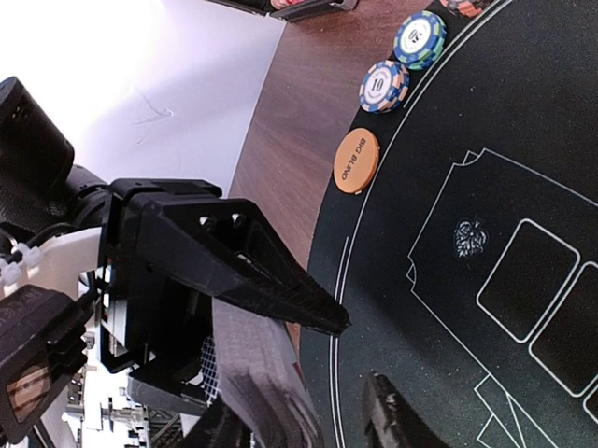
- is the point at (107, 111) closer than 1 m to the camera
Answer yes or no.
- Yes
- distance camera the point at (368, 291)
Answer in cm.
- 19.9 cm
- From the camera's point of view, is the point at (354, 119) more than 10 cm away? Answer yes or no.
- Yes
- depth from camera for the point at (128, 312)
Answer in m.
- 0.113 m
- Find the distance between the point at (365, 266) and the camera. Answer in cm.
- 20.5 cm
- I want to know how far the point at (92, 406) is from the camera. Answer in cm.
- 257.8 cm
